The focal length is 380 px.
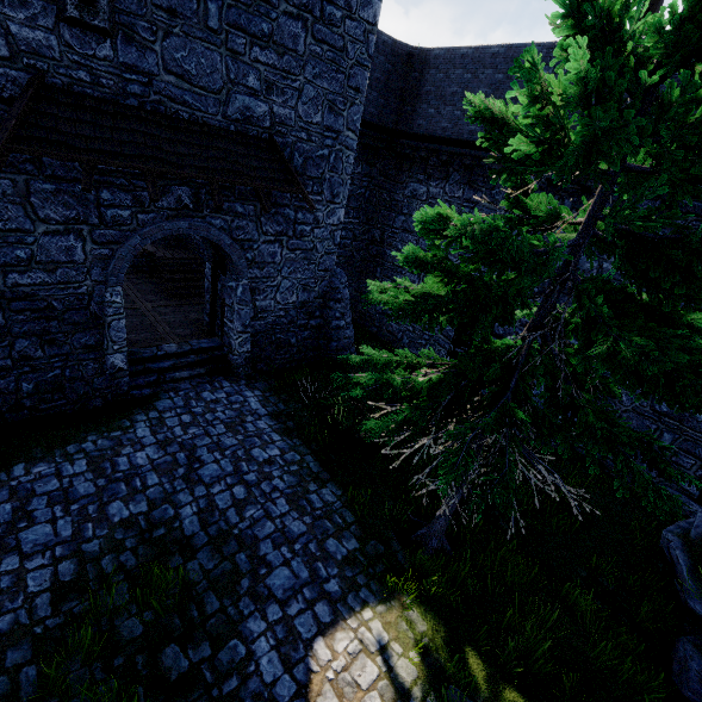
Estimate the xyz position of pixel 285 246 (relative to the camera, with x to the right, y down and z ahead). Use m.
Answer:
(-1.89, -3.03, 11.11)

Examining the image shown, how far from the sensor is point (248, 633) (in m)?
5.44

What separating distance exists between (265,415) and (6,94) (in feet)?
25.4

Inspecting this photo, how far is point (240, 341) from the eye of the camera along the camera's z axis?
11.3 metres

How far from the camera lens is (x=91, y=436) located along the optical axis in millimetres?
8091

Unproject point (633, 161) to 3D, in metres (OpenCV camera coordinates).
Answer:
(3.47, -2.33, 4.68)

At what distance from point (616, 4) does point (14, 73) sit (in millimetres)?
8524

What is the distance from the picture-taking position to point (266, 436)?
30.2ft

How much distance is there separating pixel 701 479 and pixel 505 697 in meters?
8.47

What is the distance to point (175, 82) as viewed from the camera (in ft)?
25.6

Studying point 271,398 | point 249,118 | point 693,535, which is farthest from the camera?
point 271,398

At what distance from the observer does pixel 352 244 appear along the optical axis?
16661mm

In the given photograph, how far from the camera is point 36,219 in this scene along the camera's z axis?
7366 millimetres

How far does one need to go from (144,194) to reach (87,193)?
1.03 metres

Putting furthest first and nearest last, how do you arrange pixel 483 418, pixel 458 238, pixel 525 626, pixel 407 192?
pixel 407 192 > pixel 525 626 > pixel 483 418 > pixel 458 238

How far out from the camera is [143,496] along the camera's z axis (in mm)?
7127

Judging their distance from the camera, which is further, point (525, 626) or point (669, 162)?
point (525, 626)

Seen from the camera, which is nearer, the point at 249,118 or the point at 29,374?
the point at 29,374

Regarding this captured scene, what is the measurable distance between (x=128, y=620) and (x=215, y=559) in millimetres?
1372

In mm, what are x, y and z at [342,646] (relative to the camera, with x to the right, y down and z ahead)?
(-121, 4256, 5409)

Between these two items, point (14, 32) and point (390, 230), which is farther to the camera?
point (390, 230)

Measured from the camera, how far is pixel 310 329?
1307 centimetres

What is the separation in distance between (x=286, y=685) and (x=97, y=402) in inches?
293
